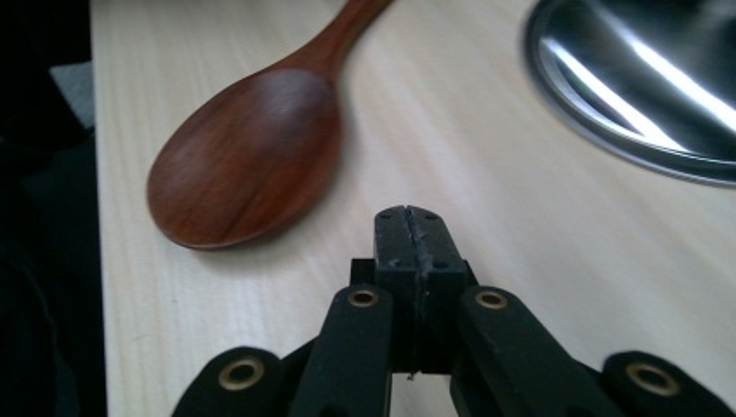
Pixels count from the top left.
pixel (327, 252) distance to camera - 139 millimetres
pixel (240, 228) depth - 133 millimetres
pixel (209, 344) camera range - 128 millimetres
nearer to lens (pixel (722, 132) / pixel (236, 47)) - pixel (722, 132)
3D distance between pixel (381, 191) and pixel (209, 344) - 82 millimetres
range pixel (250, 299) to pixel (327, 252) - 32 millimetres
